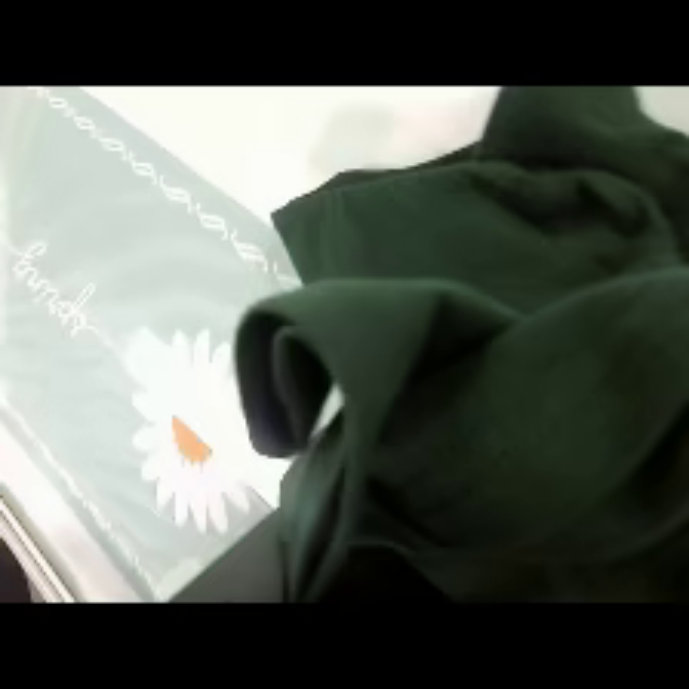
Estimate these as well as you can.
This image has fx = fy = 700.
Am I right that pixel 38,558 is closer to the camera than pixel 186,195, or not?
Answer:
No
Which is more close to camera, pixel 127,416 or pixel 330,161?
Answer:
pixel 330,161
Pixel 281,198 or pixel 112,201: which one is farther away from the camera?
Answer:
pixel 112,201
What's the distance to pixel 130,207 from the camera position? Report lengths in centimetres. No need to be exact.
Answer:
47
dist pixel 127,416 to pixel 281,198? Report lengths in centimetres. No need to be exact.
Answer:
20
